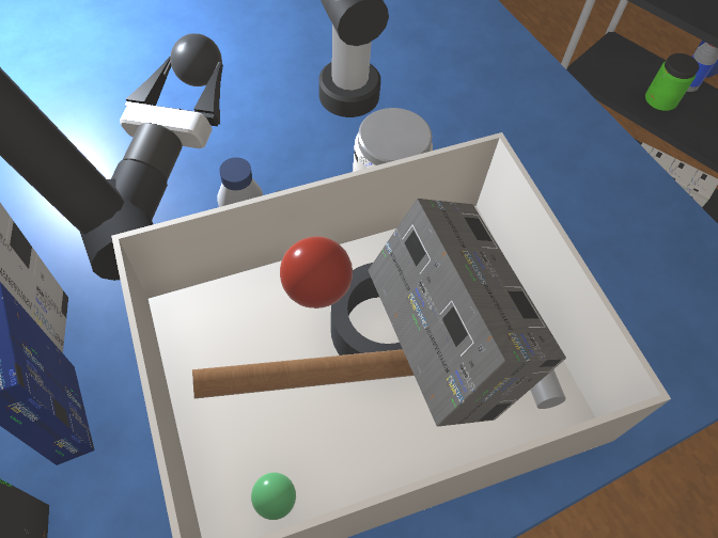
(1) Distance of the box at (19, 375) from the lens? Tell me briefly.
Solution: Estimated at 46 cm.
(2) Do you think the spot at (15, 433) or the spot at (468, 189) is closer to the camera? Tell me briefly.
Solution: The spot at (15, 433) is closer.
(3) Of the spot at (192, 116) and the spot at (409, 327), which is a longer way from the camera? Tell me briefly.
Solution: the spot at (192, 116)
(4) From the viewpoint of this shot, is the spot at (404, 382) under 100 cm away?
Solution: Yes
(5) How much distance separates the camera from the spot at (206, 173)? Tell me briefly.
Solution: Around 78 cm.
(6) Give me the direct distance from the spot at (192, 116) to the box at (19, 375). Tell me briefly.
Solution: roughly 35 cm
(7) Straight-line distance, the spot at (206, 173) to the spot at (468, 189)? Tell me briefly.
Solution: approx 31 cm
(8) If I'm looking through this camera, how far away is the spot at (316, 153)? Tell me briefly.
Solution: 80 cm from the camera.
